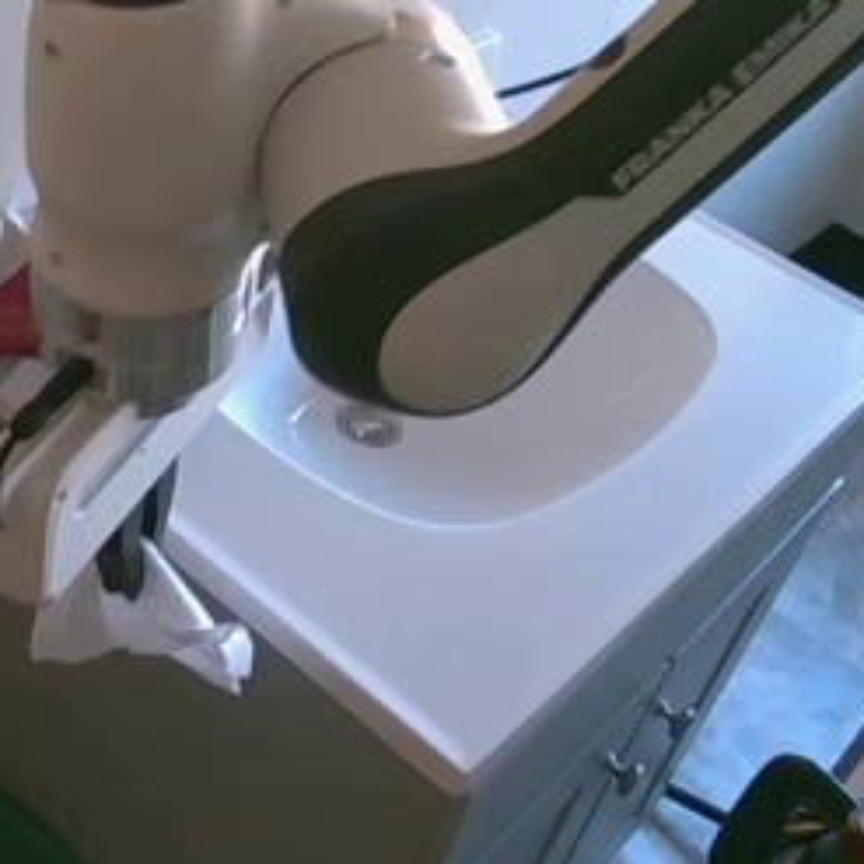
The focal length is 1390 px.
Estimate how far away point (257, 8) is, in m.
0.47
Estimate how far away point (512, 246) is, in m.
0.44
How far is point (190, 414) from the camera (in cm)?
64.1
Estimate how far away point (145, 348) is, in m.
0.55
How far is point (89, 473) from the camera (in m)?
0.56
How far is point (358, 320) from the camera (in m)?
0.45
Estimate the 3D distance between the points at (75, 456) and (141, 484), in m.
0.08
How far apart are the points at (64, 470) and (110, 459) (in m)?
0.04
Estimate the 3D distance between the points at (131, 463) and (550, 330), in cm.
20.9
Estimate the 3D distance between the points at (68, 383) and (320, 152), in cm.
14.2
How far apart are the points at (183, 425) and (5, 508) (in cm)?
11.8
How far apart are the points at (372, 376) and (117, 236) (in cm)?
11.5
